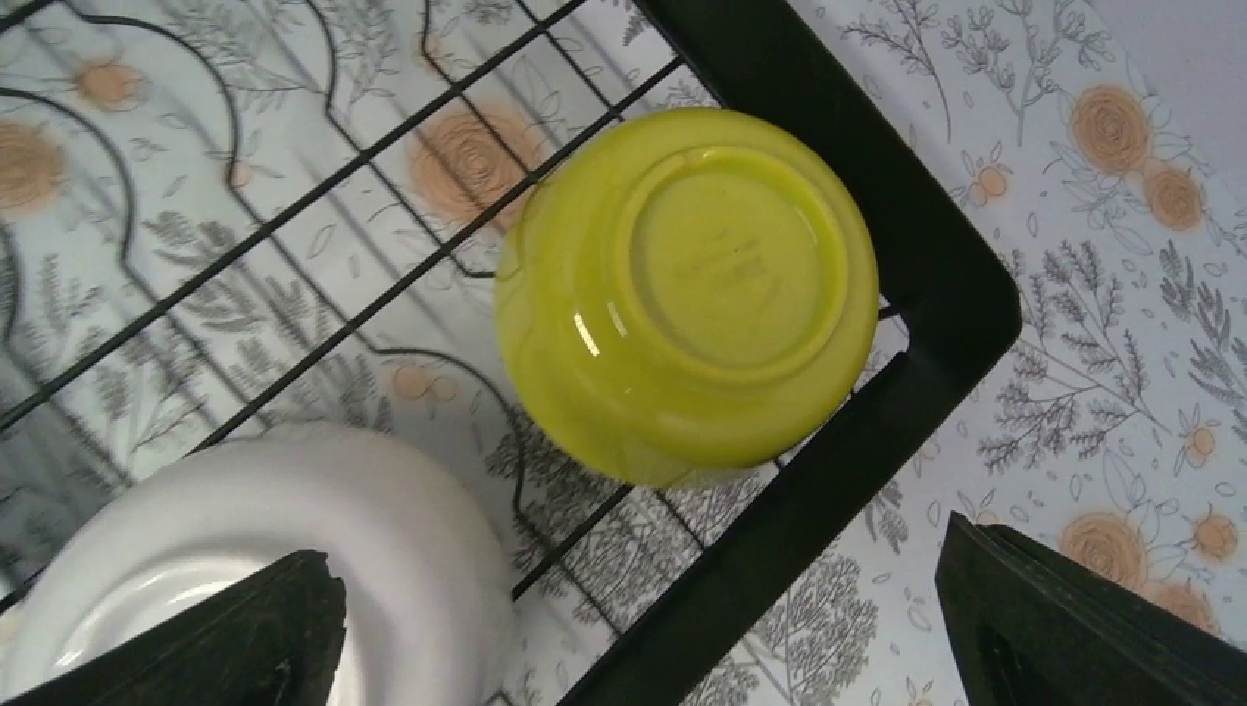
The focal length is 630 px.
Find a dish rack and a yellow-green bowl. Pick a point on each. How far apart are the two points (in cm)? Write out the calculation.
Dish rack: at (750, 58), depth: about 19.9 cm
Yellow-green bowl: at (685, 294), depth: about 15.0 cm
Difference in the image plane: about 8.4 cm
Depth difference = 19.9 - 15.0 = 4.9 cm
Total distance = sqrt(difference in the image plane^2 + depth difference^2) = sqrt(8.4^2 + 4.9^2) = 9.7 cm
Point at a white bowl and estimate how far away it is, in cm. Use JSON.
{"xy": [327, 489], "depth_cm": 14.0}
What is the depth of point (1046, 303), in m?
0.253
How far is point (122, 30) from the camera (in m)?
0.204
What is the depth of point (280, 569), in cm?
8.2
